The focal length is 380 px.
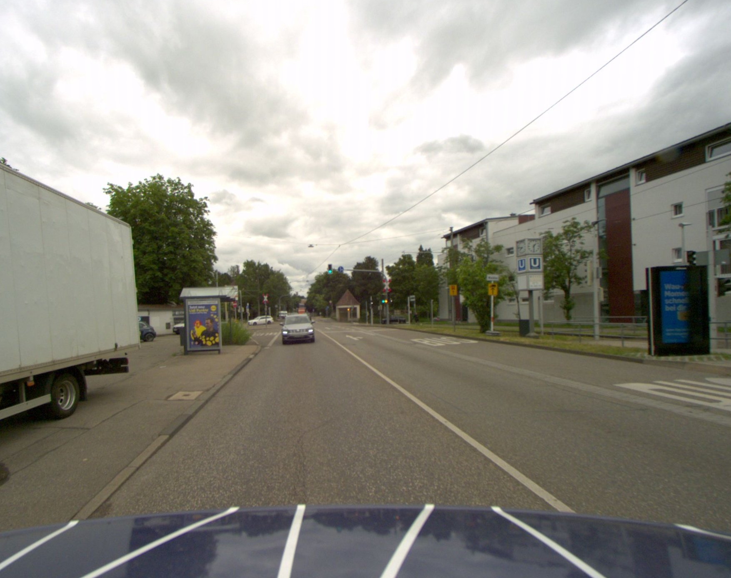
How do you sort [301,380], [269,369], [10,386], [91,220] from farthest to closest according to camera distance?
[269,369] > [301,380] > [91,220] > [10,386]

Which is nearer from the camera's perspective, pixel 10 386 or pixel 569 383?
pixel 10 386

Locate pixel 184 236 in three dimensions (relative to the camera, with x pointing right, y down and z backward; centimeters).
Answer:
(-1828, -529, -3582)

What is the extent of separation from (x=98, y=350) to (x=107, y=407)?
1.29m

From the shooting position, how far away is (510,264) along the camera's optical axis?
41243 millimetres

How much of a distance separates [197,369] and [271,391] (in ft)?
13.3

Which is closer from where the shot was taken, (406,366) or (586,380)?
(586,380)

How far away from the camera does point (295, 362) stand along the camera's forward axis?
506 inches

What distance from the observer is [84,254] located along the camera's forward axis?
5.50 m

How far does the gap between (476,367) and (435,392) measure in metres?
4.25

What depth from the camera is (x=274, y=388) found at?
27.6ft

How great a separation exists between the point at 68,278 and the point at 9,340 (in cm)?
149

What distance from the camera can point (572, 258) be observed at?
1197 inches

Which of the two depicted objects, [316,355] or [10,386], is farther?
[316,355]

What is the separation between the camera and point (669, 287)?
11.3 metres

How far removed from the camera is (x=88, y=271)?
5586mm

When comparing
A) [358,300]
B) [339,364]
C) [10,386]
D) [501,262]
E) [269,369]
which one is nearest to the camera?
[10,386]

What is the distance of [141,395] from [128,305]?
1.97m

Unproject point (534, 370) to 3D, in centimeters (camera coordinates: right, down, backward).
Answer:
(457, 231, -1147)

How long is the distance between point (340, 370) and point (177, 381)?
4.63 meters

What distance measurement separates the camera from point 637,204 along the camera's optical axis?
2923 cm

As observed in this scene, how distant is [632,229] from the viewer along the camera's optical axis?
29.5 m

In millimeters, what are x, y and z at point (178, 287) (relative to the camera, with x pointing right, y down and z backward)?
(-19246, -194, -36199)
